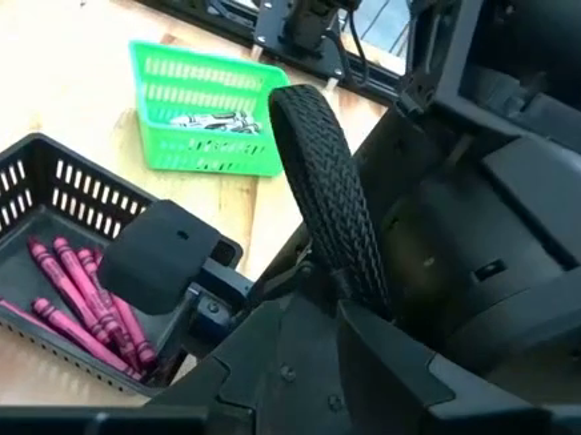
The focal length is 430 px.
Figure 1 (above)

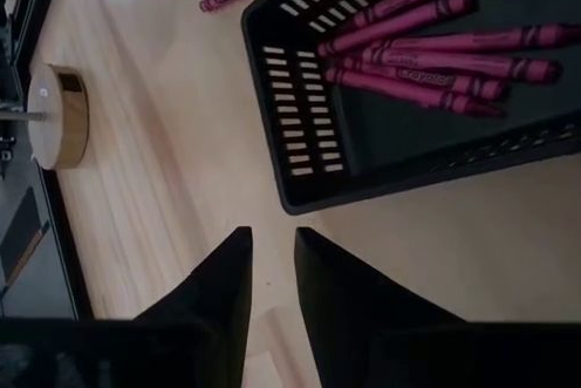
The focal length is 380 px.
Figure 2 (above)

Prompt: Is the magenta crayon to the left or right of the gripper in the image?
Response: right

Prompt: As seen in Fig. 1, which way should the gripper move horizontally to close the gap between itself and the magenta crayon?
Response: left

